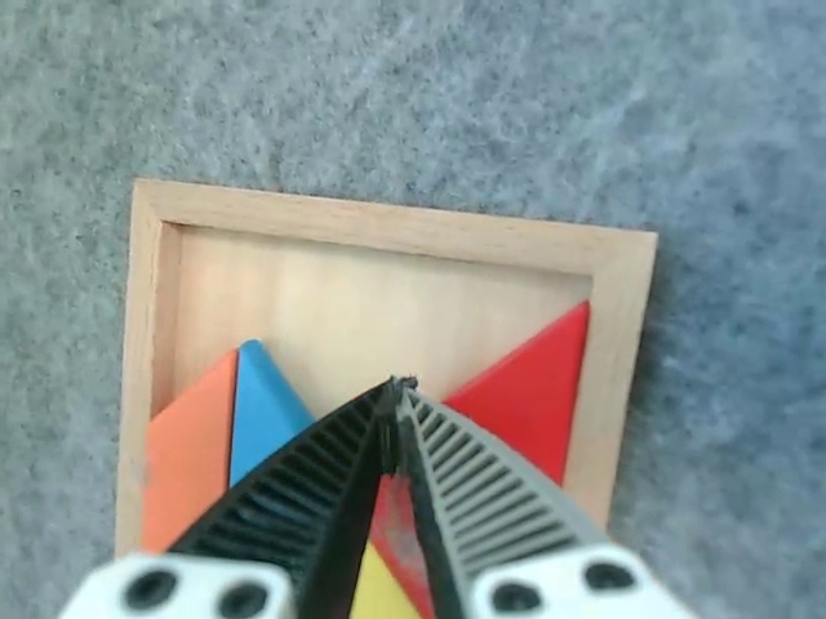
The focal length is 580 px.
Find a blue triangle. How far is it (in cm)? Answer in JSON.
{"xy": [271, 413], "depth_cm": 13.5}
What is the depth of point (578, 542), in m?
0.075
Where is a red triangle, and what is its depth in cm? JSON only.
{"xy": [523, 399], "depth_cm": 11.6}
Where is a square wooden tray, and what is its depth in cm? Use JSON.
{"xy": [359, 293], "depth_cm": 13.3}
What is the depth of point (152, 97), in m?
0.151
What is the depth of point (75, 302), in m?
0.166
